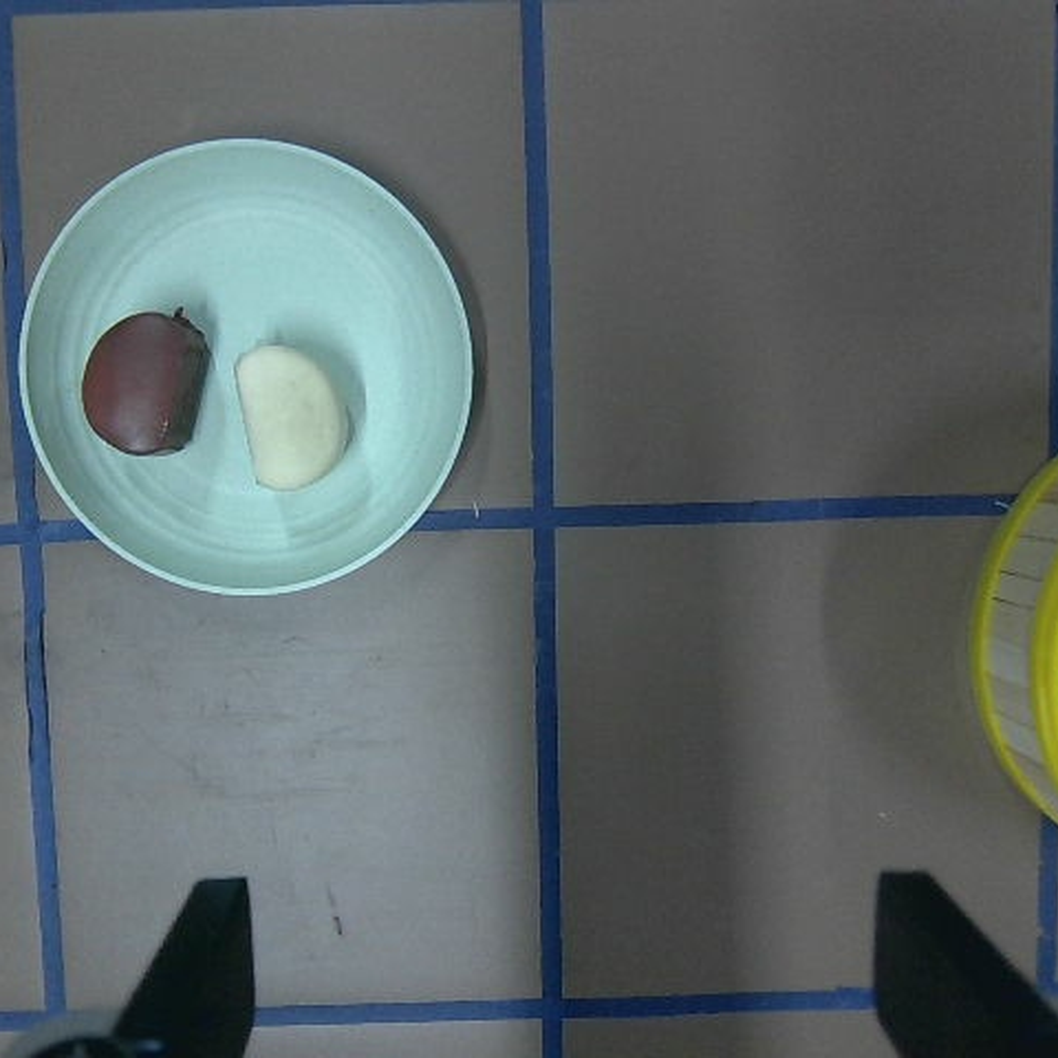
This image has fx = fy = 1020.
Operator: I'm wondering whether the plate is less wide than 8.8 cm.
[A] No
[B] Yes
Robot: [A]
